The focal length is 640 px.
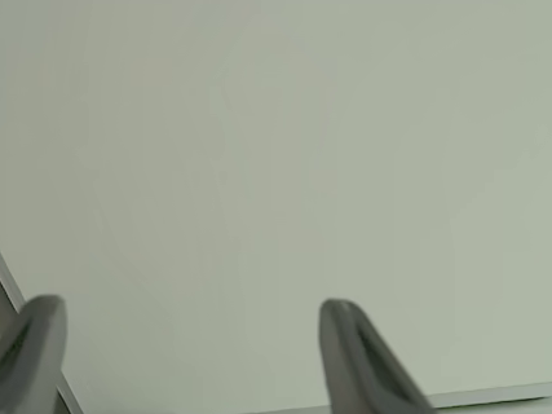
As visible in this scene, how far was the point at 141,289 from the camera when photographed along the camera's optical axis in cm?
78.3

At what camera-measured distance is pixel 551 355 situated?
33.12 inches

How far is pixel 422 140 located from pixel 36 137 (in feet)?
1.341

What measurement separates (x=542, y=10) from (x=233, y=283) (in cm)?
42.0

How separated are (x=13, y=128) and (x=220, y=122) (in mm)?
228

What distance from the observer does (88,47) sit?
0.635 meters

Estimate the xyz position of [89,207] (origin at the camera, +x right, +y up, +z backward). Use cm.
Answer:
(-21.7, 0.1, -72.5)

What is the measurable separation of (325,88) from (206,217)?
0.635 ft

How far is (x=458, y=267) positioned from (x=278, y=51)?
33.0cm

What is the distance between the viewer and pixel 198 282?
778mm

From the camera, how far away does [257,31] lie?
0.633 m

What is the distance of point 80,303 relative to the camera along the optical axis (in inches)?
31.02

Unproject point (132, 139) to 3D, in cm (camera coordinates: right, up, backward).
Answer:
(-15.5, 7.4, -68.4)

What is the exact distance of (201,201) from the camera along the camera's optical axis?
2.370 feet

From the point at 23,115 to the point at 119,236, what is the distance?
0.579 ft

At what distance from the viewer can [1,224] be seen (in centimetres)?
73.4

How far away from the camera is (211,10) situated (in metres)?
0.622

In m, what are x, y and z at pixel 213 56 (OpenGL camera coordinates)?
(-0.062, 0.148, -0.643)
